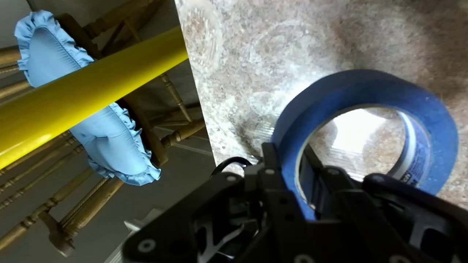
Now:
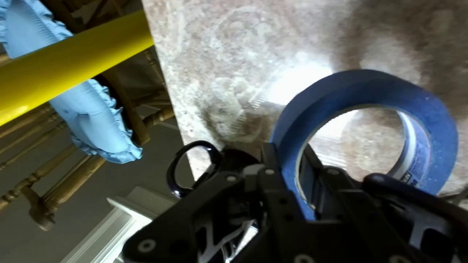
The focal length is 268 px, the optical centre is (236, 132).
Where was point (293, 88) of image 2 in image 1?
hidden
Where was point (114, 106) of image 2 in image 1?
[133, 127]
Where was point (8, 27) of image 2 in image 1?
[31, 55]
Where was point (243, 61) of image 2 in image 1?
[284, 75]
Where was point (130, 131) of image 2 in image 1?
[149, 152]
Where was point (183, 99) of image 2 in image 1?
[217, 116]
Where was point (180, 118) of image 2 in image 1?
[212, 136]
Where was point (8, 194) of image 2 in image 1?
[26, 220]
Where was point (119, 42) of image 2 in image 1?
[143, 64]
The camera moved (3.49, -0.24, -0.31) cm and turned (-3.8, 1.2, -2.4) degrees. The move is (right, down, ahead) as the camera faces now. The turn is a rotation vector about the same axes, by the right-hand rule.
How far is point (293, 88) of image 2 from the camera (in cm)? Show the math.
Same point in image 1: hidden, so can't triangulate
Depth ≈ 23.7 cm
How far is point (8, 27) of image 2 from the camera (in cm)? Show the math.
Same point in image 1: (31, 55)
Lens distortion: small
With the camera's turn undone = (31, 55) rotated by (3.8, -1.2, 2.4) degrees = (21, 25)
Parallax in x = 21 - 8 = 13 px
Pixels from centre = 21 - 236 = -215 px
Depth = (focal length * move right - pixels from centre * move ahead) / parallax = (268 * 3.49 - (-215) * (-0.31)) / 13 = (935.32 - 66.65) / 13 = 868.67 / 13 = 66.8 cm
